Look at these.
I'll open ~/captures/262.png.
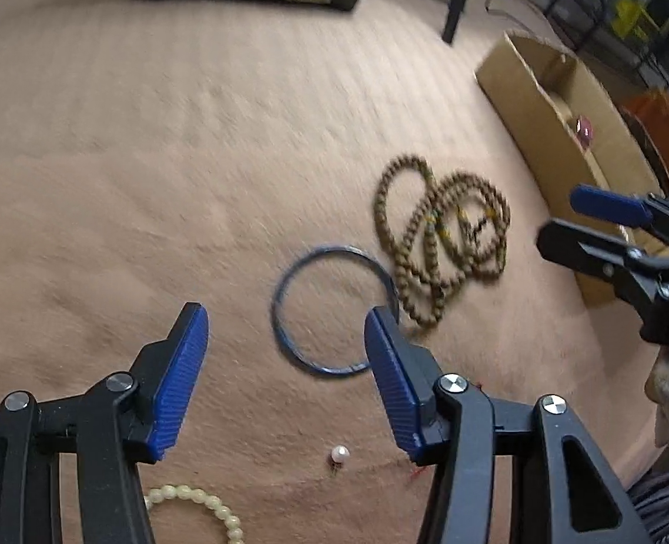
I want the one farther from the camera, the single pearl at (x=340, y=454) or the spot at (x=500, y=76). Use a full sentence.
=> Given the single pearl at (x=340, y=454) and the spot at (x=500, y=76), the farther one from the lens is the spot at (x=500, y=76).
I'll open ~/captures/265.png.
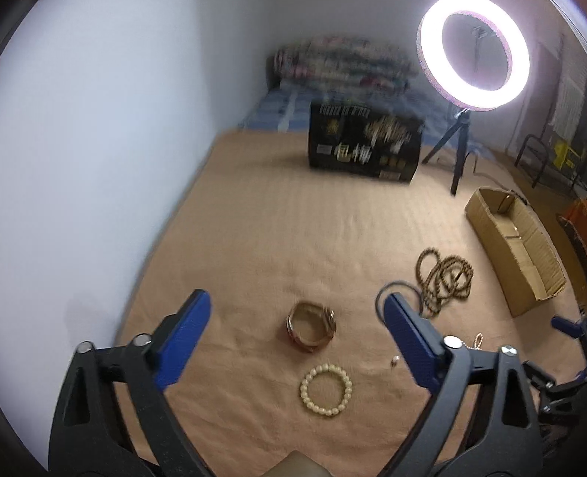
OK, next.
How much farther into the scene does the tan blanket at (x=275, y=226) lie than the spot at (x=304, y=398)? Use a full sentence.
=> The extra depth of the tan blanket at (x=275, y=226) over the spot at (x=304, y=398) is 16.1 cm.
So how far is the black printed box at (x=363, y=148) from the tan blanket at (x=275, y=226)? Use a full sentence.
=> From the black printed box at (x=363, y=148) to the tan blanket at (x=275, y=226) it is 24.0 cm.
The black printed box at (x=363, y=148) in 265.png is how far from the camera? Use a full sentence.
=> Measured from the camera, the black printed box at (x=363, y=148) in 265.png is 42.1 cm away.
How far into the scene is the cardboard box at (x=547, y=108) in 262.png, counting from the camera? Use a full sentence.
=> Relative to the camera, the cardboard box at (x=547, y=108) in 262.png sits at a depth of 23.5 cm.
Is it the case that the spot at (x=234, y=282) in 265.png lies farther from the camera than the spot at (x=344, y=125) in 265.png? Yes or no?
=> no
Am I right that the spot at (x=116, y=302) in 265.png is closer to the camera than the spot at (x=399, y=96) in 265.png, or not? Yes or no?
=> yes
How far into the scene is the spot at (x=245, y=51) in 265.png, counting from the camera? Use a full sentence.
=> The distance from the camera to the spot at (x=245, y=51) in 265.png comes out to 60.8 cm.
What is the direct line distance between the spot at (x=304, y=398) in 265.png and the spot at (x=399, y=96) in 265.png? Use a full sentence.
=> The actual distance between the spot at (x=304, y=398) in 265.png and the spot at (x=399, y=96) in 265.png is close to 136.9 cm.
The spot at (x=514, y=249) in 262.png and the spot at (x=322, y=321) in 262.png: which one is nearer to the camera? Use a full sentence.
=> For the spot at (x=514, y=249) in 262.png versus the spot at (x=322, y=321) in 262.png, closer to the camera is the spot at (x=322, y=321) in 262.png.
